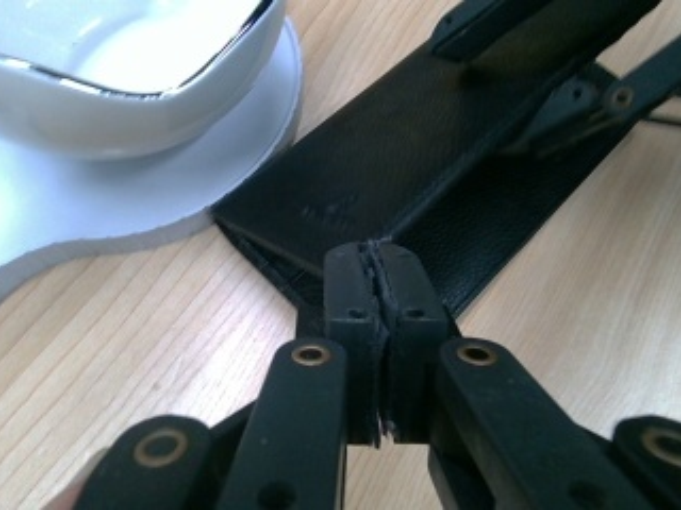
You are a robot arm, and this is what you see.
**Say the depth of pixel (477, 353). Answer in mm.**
73mm.

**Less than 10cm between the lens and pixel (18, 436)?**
No.

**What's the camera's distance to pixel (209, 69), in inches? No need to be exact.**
6in.

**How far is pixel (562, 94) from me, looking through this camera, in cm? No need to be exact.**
15cm.

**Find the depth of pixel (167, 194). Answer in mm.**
185mm.

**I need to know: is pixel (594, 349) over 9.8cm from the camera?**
Yes.

